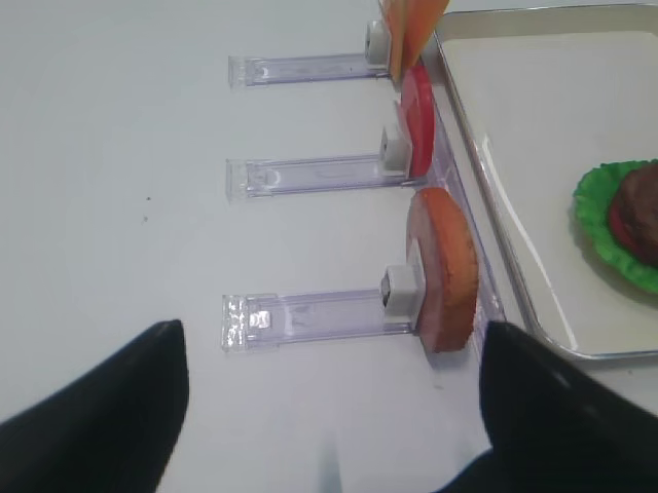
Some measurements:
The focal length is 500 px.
The point at column 479, row 103 is at a depth of 46.7cm.
The point at column 148, row 87 sits 48.2cm from the camera.
As far as I can tell, the point at column 148, row 277 is 36.2cm from the camera.
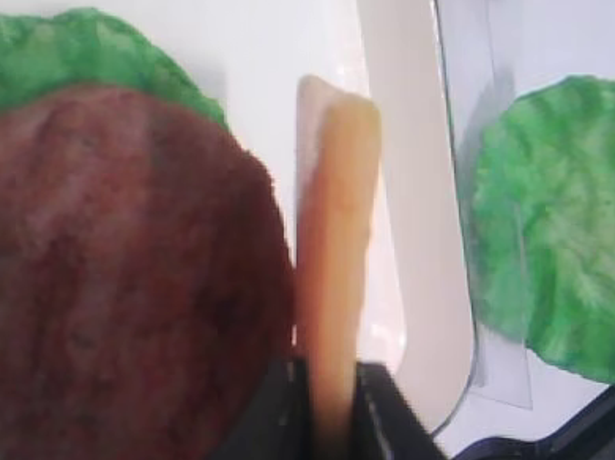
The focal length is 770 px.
The point at column 218, row 289 is at a depth of 17.0cm.
The point at column 90, row 14 sits 16.6cm from the camera.
As far as I can tell, the point at column 153, row 150 is 15.6cm from the camera.
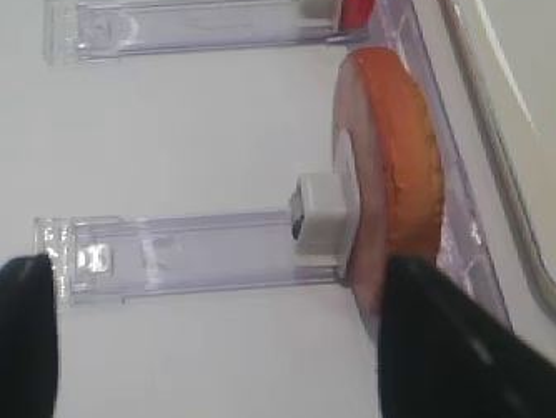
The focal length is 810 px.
The point at column 308, row 32 is at a depth of 40.7cm.
The point at column 112, row 147 sits 37.0cm from the camera.
As far as I can tell, the point at column 72, row 312 is 33.3cm from the camera.
